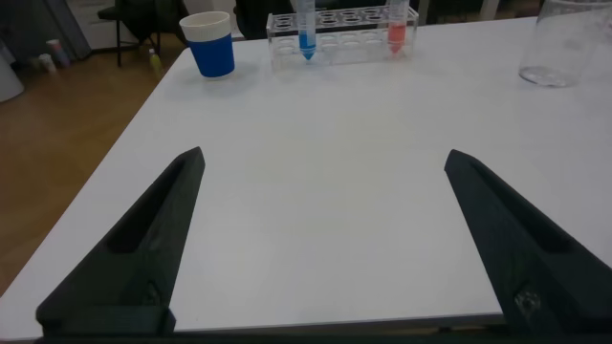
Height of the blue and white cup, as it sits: 9.0 cm
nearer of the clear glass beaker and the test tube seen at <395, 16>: the clear glass beaker
